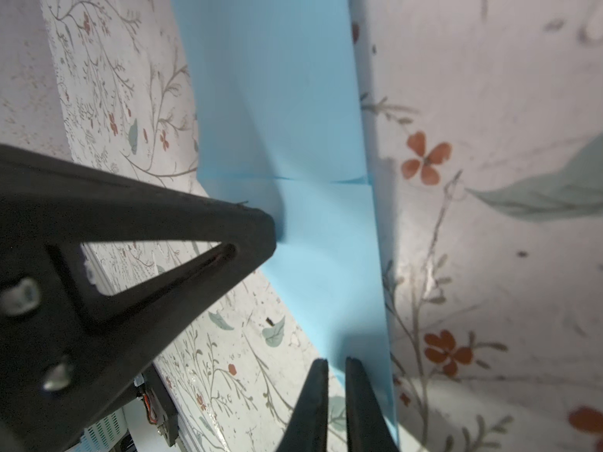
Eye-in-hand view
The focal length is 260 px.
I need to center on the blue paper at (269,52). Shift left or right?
Left

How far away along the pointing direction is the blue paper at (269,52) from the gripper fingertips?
~4.2 centimetres

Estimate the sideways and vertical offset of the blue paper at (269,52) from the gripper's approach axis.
2.2 centimetres left, then 9.7 centimetres up

